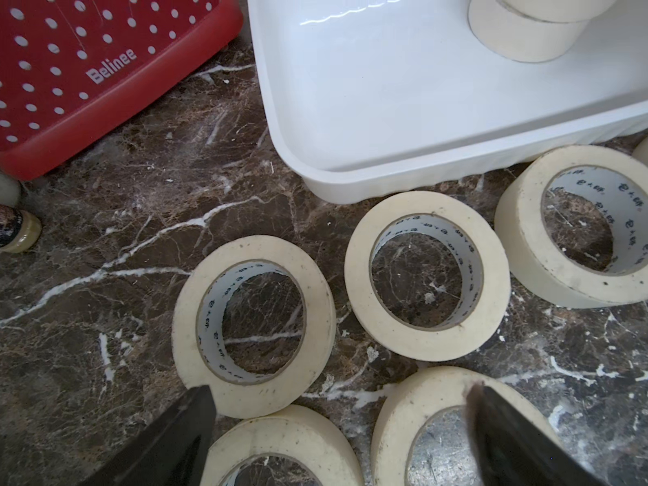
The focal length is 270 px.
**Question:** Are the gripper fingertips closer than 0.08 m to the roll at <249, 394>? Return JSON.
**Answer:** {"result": false}

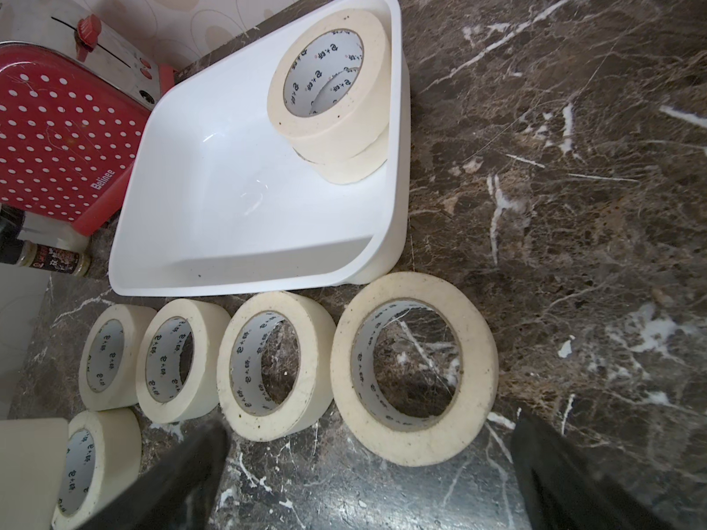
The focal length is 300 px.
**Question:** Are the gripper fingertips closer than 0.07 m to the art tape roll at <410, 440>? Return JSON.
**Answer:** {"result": false}

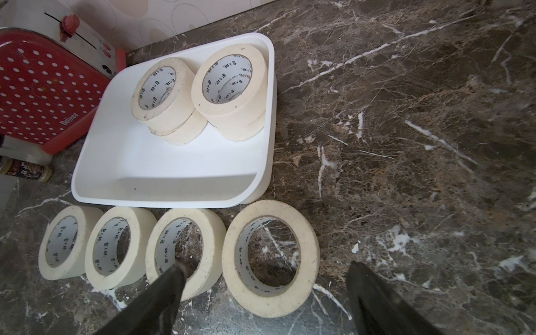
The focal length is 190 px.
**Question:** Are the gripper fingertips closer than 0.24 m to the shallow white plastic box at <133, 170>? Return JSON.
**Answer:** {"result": false}

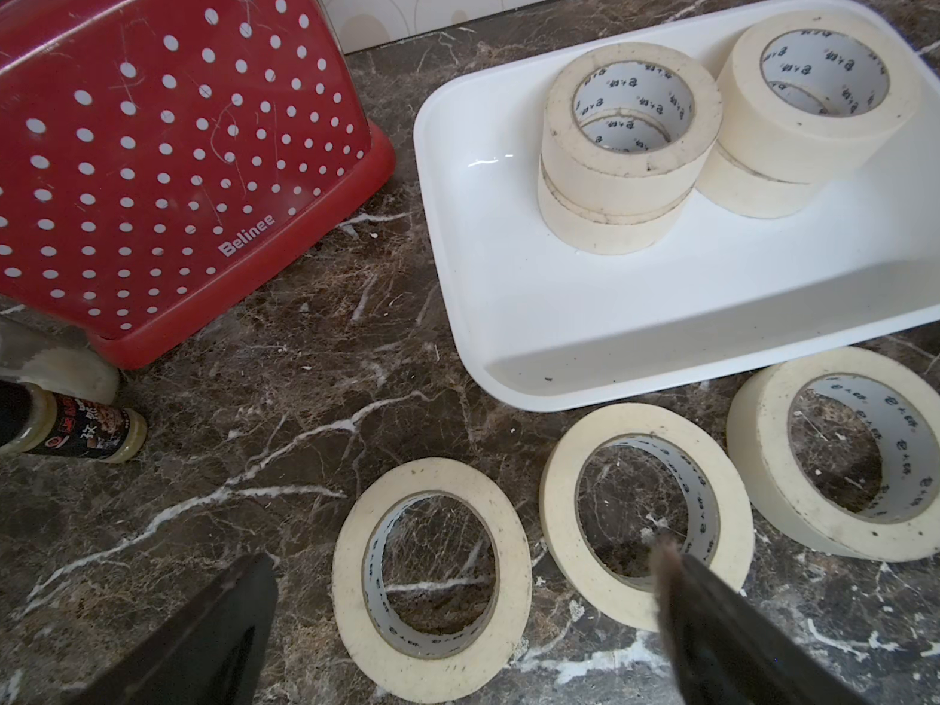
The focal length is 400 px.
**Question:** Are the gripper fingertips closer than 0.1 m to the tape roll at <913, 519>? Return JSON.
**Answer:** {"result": false}

